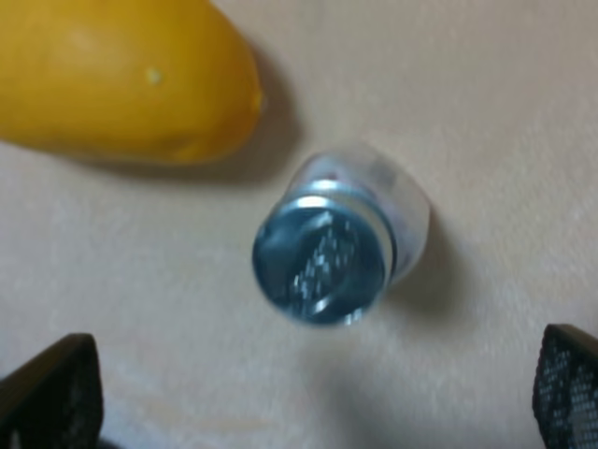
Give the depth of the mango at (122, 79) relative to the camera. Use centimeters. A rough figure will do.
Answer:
15 centimeters
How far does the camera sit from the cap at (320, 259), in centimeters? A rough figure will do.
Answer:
12 centimeters
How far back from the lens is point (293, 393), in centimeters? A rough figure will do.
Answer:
22 centimeters
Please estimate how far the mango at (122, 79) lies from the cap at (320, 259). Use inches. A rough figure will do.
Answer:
3 inches
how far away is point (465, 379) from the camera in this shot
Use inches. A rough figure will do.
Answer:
8 inches
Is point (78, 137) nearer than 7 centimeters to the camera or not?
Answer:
no
